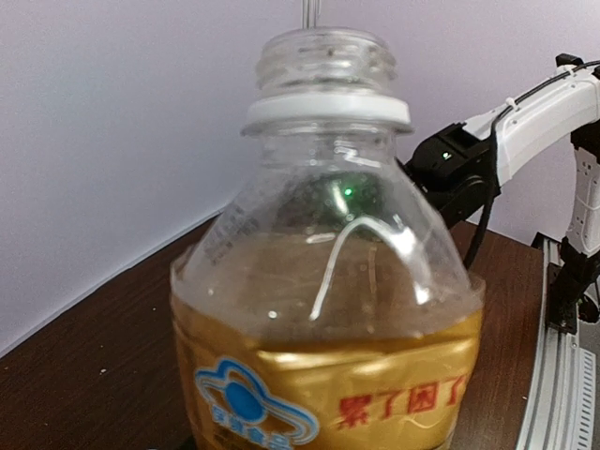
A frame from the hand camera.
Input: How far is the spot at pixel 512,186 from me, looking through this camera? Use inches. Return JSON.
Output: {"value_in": 25.8}
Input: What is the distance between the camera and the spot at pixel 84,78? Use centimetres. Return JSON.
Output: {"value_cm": 38.0}
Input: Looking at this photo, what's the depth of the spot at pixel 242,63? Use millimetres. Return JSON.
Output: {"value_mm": 637}
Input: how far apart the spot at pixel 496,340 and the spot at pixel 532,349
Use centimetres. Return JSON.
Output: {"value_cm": 6.9}
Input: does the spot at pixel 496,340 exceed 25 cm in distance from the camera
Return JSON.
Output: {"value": true}
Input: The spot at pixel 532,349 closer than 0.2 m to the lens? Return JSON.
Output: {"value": false}
